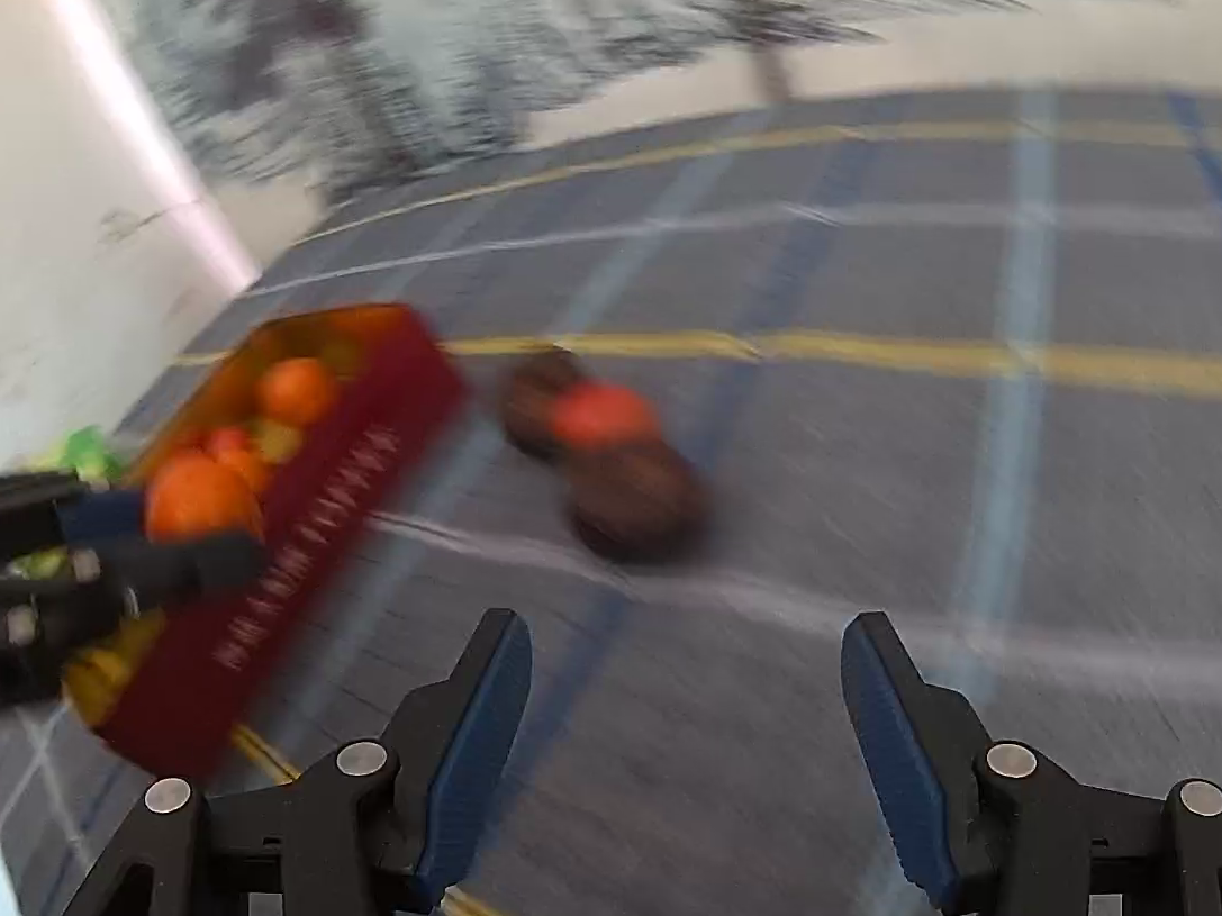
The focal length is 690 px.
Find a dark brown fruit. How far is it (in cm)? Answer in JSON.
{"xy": [637, 505], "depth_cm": 19.7}
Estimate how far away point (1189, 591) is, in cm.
14.0
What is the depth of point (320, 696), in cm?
20.9
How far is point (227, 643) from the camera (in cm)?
21.0
